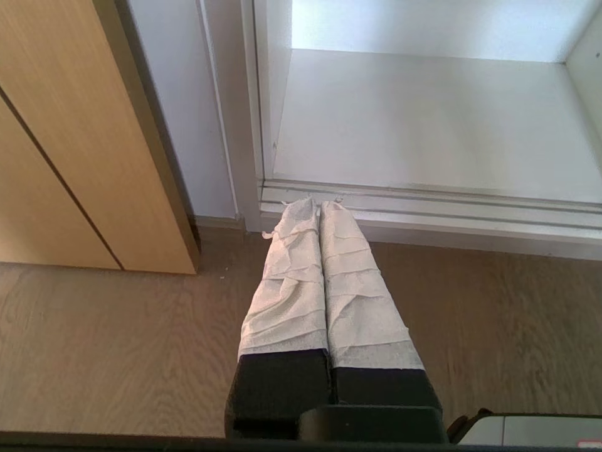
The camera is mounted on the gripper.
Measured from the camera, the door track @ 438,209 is 88.2cm away.
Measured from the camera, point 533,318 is 82.6cm away.
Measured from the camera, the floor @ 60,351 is 74.5cm away.
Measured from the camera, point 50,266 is 83.9cm away.
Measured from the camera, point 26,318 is 77.5cm away.
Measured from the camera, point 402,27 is 111.3cm away.
